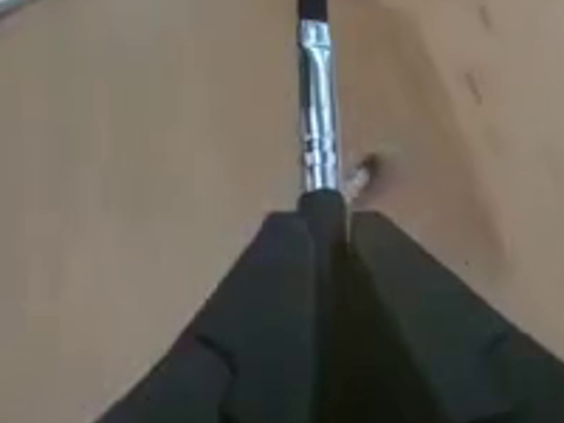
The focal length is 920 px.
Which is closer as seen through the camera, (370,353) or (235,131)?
(370,353)

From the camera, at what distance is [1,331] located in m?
0.173

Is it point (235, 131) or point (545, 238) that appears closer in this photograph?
point (545, 238)

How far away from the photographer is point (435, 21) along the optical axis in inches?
8.30

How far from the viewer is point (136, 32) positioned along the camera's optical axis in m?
0.216

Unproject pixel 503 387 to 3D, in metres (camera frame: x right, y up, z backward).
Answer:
(0.016, -0.012, -0.069)

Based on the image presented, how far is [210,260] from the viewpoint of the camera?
0.179m

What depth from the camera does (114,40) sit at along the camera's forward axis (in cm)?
21.6

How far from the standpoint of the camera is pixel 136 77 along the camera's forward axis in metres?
0.208

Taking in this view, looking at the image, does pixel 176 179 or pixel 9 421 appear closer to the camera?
pixel 9 421

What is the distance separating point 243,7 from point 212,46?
15mm

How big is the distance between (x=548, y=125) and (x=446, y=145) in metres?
0.022

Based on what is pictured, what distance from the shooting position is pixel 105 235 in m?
0.184

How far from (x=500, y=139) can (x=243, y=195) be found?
0.054m

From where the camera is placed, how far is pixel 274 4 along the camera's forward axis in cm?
21.8

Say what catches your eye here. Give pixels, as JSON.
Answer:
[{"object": "thin dark brush", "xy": [320, 97]}]

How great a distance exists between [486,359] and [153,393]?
2.6 cm

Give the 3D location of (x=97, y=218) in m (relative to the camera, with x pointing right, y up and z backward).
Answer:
(-0.038, -0.001, -0.187)
